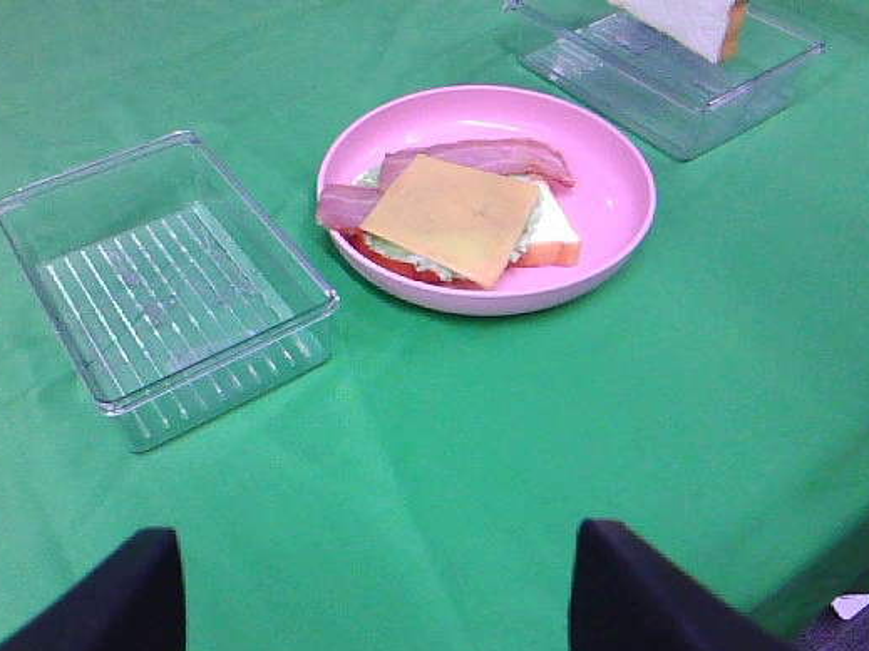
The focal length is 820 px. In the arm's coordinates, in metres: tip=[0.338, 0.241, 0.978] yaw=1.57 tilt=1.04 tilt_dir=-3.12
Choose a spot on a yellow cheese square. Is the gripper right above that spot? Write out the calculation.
Yellow cheese square: pixel (461, 216)
Spot straight below the gripper: below the image
Offset right in the image ≈ 0.050 m
Offset up in the image ≈ 0.330 m
Image right, in the arm's axes = (cos(yaw), sin(yaw)) = (cos(1.57), sin(1.57)) = (0.001, 1.000)
Image up, in the arm's axes = (-sin(yaw), cos(yaw)) = (-1.000, 0.001)
Move = offset right × image right + offset up × image up = 0.050 × (0.001, 1.000) + 0.330 × (-1.000, 0.001) = (-0.330, 0.050) m
Target = tip + move = (0.338, 0.241) + (-0.330, 0.050) = (0.008, 0.291) m
Distance to move = √((-0.330)² + 0.050²) = 0.334 m
Lined up (within 0.02 m)? 0.334 ≥ 0.02, so no
